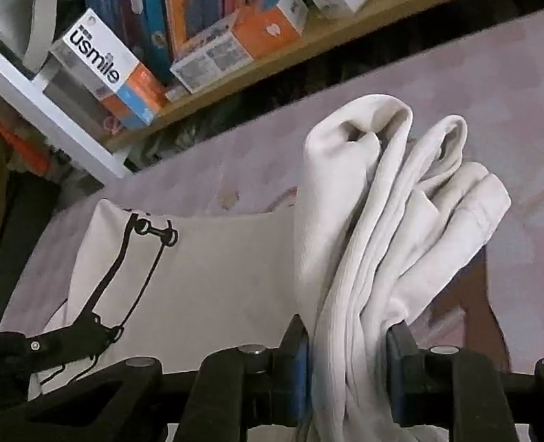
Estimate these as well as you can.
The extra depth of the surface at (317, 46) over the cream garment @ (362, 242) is 32 cm.
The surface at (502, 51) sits 33 cm from the camera.
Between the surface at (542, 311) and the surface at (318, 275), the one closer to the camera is the surface at (318, 275).
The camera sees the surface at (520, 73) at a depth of 31 cm.
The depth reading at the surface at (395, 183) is 13 cm.
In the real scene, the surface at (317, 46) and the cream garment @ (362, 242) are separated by 36 cm, point to point.
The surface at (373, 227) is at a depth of 13 cm.
